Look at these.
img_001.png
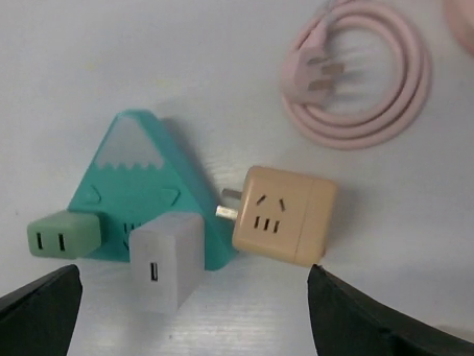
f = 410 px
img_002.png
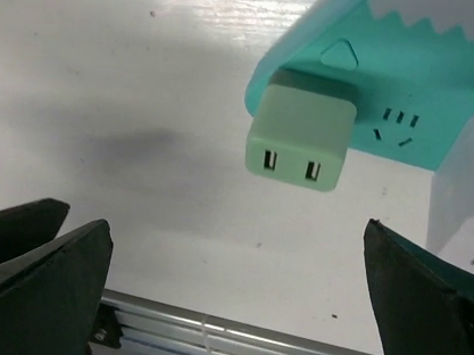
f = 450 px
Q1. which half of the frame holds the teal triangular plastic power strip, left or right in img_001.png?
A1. left

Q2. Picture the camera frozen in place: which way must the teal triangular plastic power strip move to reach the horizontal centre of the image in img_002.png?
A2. left

